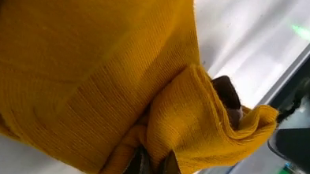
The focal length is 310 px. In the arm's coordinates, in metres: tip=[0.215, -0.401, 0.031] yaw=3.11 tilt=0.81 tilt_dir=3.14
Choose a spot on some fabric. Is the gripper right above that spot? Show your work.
Fabric: pixel (78, 46)
Spot straight below the gripper: (128, 130)
Gap right in the picture ≈ -0.022 m
Gap up in the picture ≈ 0.071 m
Picture right, in the arm's axes = (cos(yaw), sin(yaw)) = (cos(3.11), sin(3.11)) = (-1.000, 0.032)
Picture up, in the arm's axes = (-sin(yaw), cos(yaw)) = (-0.032, -1.000)
Move = gap right × picture right + gap up × picture up = -0.022 × (-1.000, 0.032) + 0.071 × (-0.032, -1.000) = (0.020, -0.072) m
Goal = tip + move = (0.215, -0.401) + (0.020, -0.072) = (0.235, -0.473) m
Distance to move = √(0.020² + (-0.072)²) = 0.075 m
Lined up (within 0.02 m)? 0.075 ≥ 0.02, so no
